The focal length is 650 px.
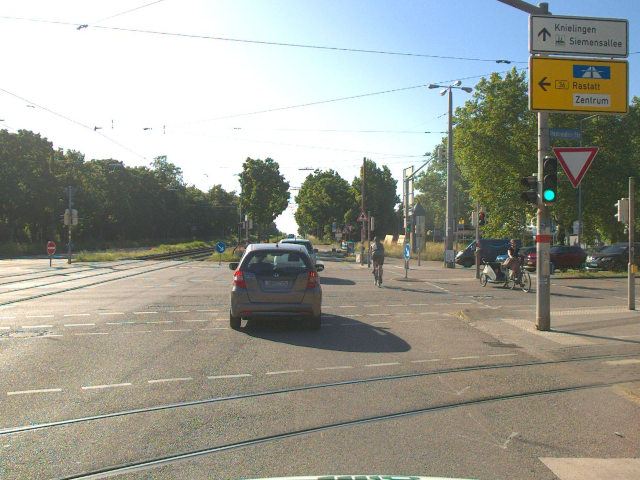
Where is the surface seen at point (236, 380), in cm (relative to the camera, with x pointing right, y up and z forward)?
(-99, -157, 765)

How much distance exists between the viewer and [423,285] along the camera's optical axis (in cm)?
2402

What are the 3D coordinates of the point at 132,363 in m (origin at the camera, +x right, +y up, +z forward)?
(-2.48, -1.55, 8.62)

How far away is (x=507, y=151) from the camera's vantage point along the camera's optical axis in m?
56.6

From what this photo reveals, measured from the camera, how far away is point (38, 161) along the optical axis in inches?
2721

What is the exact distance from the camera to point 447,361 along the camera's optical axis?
899cm

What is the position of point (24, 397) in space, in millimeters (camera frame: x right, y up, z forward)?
(-3045, -1548, 6734)

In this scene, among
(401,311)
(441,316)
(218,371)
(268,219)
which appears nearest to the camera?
(218,371)

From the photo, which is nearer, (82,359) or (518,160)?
(82,359)

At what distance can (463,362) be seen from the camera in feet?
29.3

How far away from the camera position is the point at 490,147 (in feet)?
185

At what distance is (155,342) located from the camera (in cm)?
1042

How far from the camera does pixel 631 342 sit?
1087 cm

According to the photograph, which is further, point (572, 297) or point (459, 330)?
point (572, 297)

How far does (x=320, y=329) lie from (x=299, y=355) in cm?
198

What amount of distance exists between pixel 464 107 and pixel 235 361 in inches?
2181

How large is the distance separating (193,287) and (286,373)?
559 inches

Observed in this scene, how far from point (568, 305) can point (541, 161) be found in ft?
142

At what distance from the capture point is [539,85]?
12.1 meters

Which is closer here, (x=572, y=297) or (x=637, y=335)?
(x=637, y=335)

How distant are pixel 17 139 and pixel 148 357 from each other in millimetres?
66141

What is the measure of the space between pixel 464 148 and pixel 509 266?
38.0 meters

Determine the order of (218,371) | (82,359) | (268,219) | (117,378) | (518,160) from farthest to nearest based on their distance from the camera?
(268,219)
(518,160)
(82,359)
(218,371)
(117,378)
